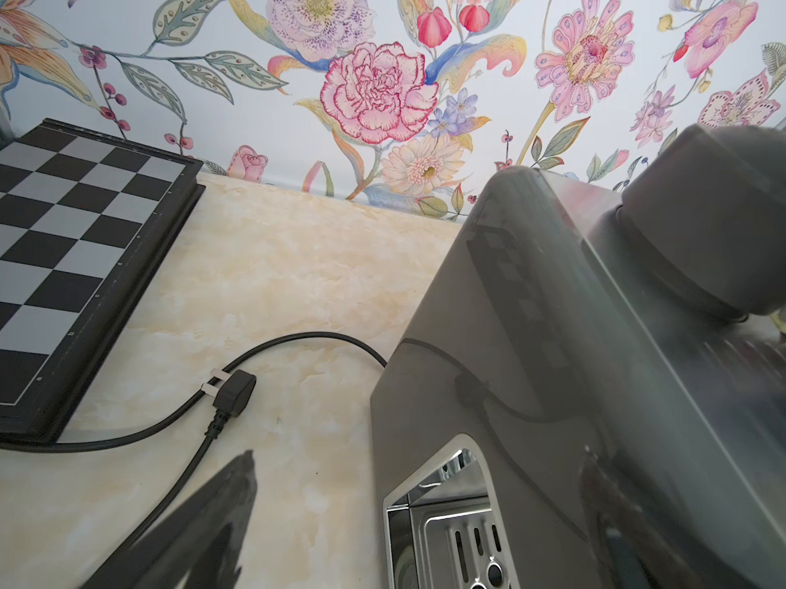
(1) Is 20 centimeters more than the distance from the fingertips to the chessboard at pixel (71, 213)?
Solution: nope
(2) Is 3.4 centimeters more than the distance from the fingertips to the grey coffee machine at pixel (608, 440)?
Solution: nope
